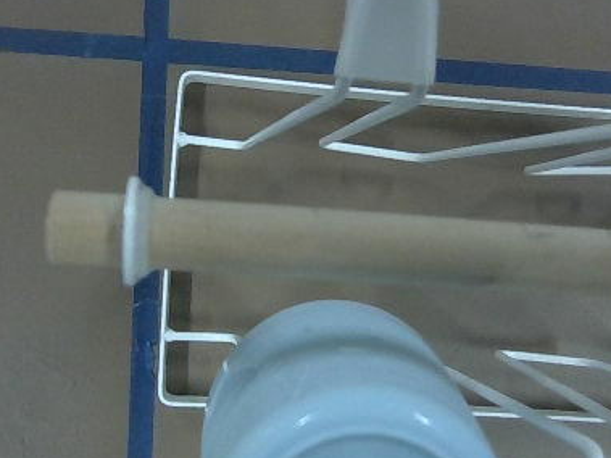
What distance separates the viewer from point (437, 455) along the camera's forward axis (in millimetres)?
134

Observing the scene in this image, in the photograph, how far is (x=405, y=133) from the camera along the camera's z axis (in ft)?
1.04

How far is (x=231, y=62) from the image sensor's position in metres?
0.31

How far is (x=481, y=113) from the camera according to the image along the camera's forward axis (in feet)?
1.05

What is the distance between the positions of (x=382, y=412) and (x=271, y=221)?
0.131ft

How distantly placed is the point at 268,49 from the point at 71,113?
0.276 feet

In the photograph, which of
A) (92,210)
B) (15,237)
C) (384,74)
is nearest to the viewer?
(92,210)

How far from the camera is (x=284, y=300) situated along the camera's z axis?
12.13 inches

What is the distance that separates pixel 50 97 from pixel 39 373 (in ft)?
0.36

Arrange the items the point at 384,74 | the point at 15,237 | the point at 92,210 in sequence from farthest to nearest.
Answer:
1. the point at 15,237
2. the point at 384,74
3. the point at 92,210

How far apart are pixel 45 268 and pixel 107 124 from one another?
6.3cm

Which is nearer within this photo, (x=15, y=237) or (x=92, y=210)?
(x=92, y=210)

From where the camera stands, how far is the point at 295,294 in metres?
0.31

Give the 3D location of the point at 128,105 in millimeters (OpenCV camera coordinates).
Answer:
(-72, -50, 304)

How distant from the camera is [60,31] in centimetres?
30.2

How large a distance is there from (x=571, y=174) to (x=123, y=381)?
208mm

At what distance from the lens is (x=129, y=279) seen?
133 millimetres

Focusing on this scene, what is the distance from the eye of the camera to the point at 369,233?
0.449 ft

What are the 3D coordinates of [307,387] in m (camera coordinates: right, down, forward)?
(0.000, 0.030, 0.140)

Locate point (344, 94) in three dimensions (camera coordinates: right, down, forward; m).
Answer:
(0.008, -0.028, 0.156)

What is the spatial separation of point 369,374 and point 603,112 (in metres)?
0.23

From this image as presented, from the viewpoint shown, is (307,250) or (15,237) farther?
(15,237)

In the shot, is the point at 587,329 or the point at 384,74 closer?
the point at 384,74
